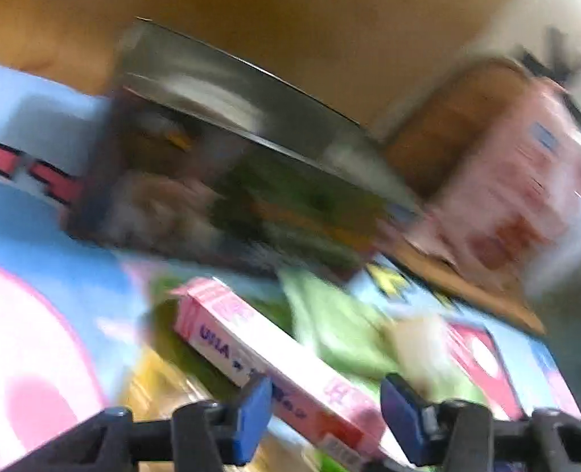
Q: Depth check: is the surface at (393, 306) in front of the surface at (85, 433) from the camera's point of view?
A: No.
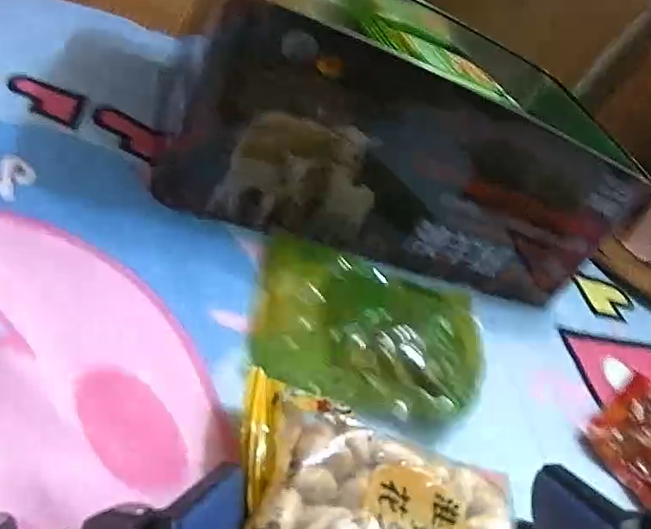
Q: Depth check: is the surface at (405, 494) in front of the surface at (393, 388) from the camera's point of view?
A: Yes.
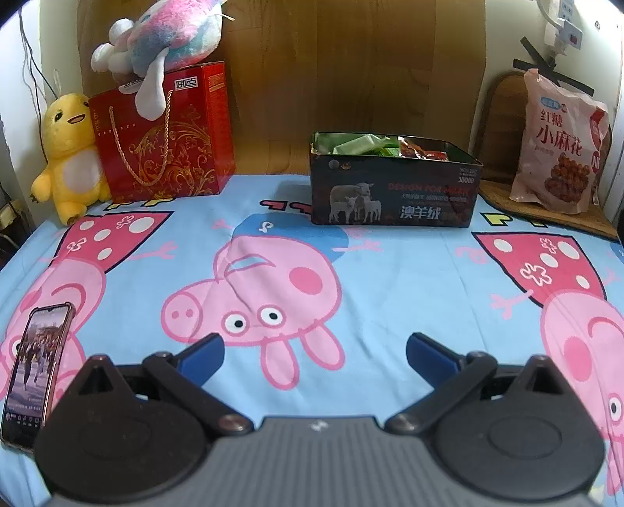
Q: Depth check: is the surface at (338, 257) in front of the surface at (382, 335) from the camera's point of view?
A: No.
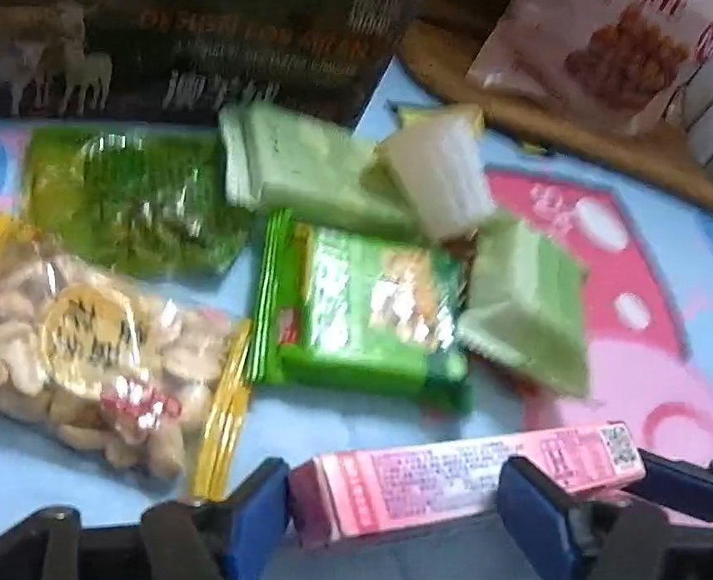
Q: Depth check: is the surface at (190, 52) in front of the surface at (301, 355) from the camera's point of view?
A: No.
